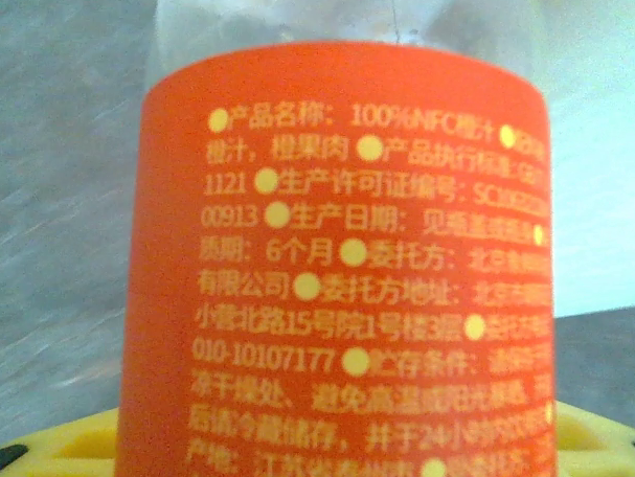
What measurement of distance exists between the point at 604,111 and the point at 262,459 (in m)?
0.228

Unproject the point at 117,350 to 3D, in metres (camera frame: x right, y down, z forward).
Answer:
(-0.118, 0.066, 0.240)

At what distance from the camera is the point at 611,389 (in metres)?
0.413

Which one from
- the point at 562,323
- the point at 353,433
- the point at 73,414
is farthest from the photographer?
the point at 562,323

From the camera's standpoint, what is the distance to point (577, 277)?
10.17 inches

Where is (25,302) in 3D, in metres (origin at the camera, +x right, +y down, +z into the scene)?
(-0.165, 0.036, 0.230)

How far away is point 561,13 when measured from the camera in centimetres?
21.5

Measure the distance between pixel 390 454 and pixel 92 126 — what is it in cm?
31.2

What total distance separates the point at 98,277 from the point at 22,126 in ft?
0.371

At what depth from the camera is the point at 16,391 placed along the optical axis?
8.41 inches

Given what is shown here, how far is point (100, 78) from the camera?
301mm

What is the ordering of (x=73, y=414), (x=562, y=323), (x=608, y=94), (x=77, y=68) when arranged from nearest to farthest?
(x=608, y=94) < (x=73, y=414) < (x=77, y=68) < (x=562, y=323)

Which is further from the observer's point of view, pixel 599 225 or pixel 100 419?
pixel 599 225

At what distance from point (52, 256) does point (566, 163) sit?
0.977 feet

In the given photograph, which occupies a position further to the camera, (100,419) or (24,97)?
(24,97)

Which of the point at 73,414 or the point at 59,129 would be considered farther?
the point at 59,129

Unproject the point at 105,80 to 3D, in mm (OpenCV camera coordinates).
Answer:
(-156, -116, 302)

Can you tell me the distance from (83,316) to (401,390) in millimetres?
250

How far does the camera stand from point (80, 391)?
0.738ft

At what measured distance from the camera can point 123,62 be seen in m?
0.315

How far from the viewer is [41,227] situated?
248 mm

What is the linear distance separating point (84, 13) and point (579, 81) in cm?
34.3

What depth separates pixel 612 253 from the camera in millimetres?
230
